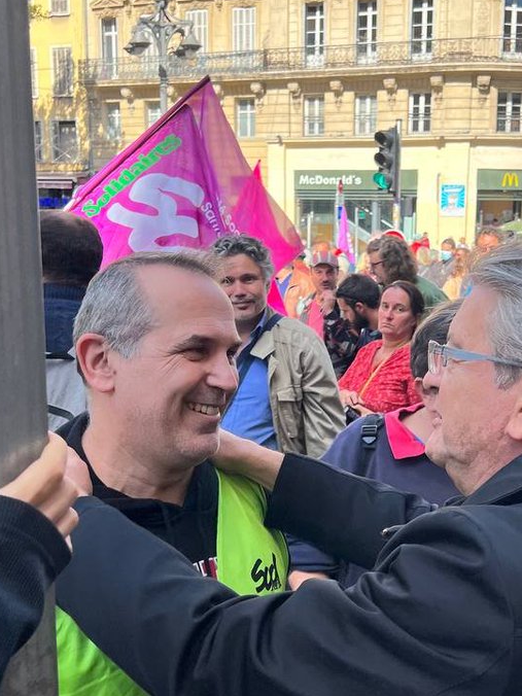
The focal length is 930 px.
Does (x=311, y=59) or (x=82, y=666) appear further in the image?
(x=311, y=59)

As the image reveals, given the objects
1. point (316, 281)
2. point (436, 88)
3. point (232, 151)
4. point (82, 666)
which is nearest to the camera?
point (82, 666)

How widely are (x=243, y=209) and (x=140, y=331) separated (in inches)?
140

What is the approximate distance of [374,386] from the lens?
4180mm

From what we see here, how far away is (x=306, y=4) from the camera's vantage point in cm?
3214

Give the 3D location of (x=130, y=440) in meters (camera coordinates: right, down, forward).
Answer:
(-0.25, 0.18, 1.80)

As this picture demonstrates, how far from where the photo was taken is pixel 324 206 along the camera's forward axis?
32495mm

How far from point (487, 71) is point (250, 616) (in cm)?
3043

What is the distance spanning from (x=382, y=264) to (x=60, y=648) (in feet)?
16.7

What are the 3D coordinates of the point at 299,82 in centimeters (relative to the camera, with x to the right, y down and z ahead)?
(133, -917, 3205)

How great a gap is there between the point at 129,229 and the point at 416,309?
163 centimetres

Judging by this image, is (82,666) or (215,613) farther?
(82,666)

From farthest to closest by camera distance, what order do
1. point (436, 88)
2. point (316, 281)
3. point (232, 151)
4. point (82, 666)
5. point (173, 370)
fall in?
point (436, 88) > point (316, 281) > point (232, 151) > point (173, 370) > point (82, 666)

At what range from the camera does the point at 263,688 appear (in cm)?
116

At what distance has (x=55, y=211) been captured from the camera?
352 centimetres

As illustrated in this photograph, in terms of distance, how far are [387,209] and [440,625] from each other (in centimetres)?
3158

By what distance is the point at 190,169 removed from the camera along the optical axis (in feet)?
15.5

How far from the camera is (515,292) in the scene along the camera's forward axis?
1.47 metres

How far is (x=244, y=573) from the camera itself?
1.76m

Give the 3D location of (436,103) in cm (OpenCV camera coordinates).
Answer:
(575, -803, 3010)

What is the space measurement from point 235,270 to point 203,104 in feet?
3.61

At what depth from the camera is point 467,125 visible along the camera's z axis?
29668mm
